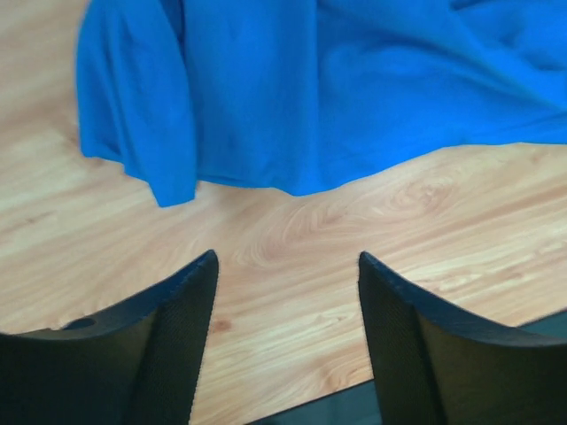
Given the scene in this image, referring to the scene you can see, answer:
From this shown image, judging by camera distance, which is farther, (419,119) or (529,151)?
(529,151)

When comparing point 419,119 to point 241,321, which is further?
point 241,321

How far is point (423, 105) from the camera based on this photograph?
0.22 metres

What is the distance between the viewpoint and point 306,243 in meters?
0.27

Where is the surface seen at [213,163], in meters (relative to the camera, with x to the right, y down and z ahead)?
(-0.050, -0.033, 0.224)

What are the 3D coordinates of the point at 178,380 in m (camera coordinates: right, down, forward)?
(-0.031, 0.047, 0.097)

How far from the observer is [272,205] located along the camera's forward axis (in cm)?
25.2

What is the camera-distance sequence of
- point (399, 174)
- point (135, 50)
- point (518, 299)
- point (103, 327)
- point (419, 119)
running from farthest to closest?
point (518, 299) > point (399, 174) > point (419, 119) > point (135, 50) > point (103, 327)

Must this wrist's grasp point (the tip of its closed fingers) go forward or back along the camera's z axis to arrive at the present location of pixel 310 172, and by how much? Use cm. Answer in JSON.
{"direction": "forward", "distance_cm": 6.5}

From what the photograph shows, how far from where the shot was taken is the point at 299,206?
10.04 inches

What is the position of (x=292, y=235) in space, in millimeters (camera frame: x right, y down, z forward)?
(2, 15, 263)

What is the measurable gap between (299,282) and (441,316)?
20.1 centimetres

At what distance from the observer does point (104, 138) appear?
0.21 metres

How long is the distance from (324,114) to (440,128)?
81mm

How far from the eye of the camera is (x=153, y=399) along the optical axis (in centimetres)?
8.0

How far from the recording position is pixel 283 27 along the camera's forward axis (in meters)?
0.19

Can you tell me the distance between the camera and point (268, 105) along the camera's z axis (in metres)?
0.21

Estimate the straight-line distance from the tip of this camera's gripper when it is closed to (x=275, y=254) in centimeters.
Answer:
11.8

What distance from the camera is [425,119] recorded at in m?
0.22

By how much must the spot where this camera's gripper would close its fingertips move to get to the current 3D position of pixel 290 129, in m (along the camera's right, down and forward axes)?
(0.001, -0.072, 0.059)

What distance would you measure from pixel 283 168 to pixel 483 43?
0.405 feet

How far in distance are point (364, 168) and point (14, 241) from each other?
249 mm

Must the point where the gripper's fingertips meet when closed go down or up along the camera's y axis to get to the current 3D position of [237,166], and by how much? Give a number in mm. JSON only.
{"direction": "up", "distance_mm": 52}

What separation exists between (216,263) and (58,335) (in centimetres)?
8.8

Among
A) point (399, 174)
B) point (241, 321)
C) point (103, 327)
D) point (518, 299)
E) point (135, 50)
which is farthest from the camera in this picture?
point (518, 299)

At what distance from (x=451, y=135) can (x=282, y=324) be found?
0.641ft

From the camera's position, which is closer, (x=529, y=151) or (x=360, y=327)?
(x=529, y=151)
